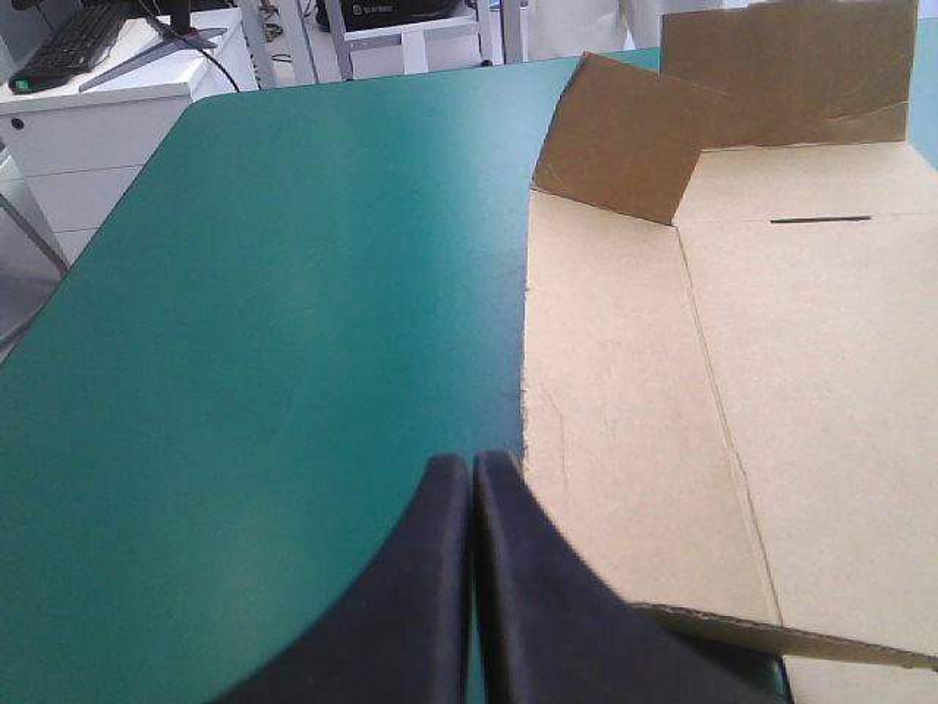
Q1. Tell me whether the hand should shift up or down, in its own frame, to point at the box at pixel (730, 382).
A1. Down.

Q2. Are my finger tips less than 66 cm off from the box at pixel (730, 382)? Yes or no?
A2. Yes.

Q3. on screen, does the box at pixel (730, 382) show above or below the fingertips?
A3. Above.

